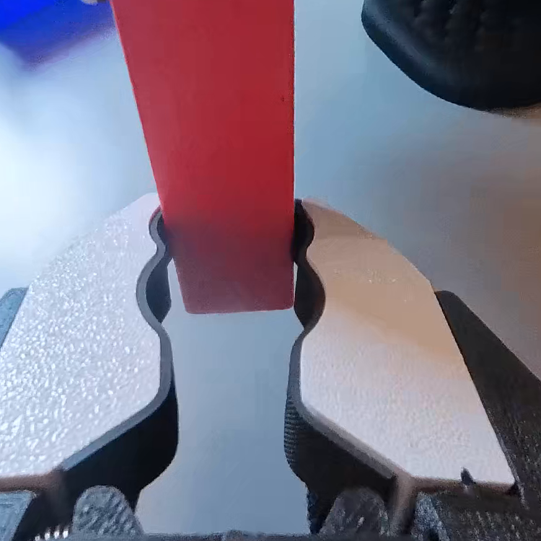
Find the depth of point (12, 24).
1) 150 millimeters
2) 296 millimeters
2) 296 millimeters
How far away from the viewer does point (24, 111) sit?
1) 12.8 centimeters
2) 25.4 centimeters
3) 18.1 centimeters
2) 25.4 centimeters
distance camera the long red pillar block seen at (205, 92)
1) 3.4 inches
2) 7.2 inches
1) 3.4 inches
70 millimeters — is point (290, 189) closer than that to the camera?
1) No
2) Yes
1) No
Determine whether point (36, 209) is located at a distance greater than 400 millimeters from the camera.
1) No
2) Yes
1) No
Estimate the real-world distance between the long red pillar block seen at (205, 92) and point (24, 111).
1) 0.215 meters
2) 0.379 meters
1) 0.215 meters
